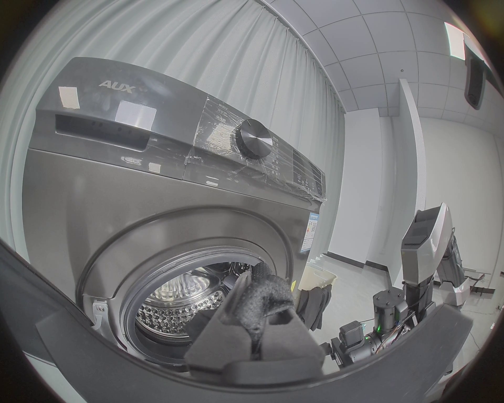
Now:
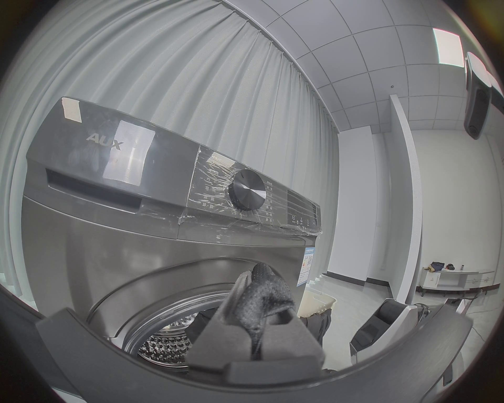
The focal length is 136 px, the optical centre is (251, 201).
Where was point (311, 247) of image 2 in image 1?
[316, 214]
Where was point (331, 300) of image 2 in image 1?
[332, 276]
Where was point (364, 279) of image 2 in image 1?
[363, 262]
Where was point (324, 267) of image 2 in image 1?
[324, 247]
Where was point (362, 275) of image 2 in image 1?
[361, 258]
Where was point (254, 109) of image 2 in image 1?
[258, 82]
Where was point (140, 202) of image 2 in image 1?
[148, 141]
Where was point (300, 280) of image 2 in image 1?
[304, 247]
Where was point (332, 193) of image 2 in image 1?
[337, 173]
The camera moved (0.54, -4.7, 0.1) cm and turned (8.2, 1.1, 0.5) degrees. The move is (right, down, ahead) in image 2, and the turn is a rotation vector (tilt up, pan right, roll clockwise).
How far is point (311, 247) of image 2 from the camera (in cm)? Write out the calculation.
In image 1: (316, 214)
Lens distortion: too large to triangulate
Depth by eye ≈ 36.5 cm
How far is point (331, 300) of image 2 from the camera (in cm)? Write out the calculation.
In image 1: (332, 276)
Lens distortion: too large to triangulate
Depth by eye ≈ 68.1 cm
